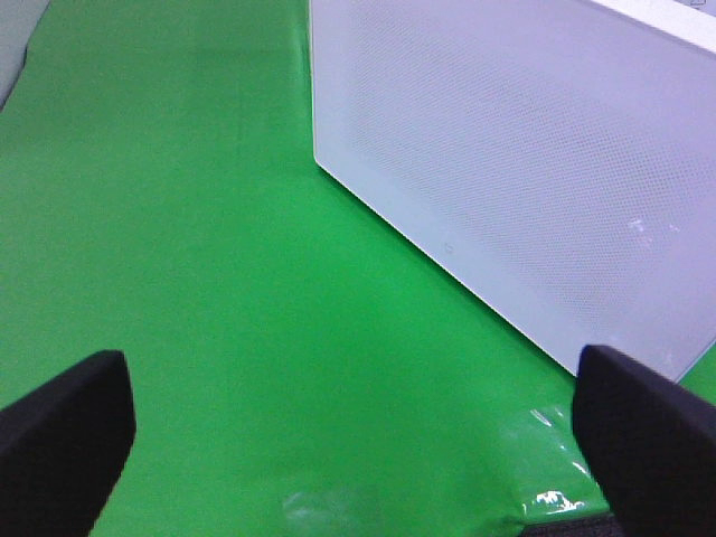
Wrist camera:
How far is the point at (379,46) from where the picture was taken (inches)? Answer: Around 15.8 in.
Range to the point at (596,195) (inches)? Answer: Around 12.3 in.
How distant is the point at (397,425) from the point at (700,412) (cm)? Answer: Around 31.5 cm.
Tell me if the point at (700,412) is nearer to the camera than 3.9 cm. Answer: No.
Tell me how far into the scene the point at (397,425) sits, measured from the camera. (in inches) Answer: Around 15.2 in.
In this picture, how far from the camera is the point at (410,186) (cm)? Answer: Around 45.3 cm.
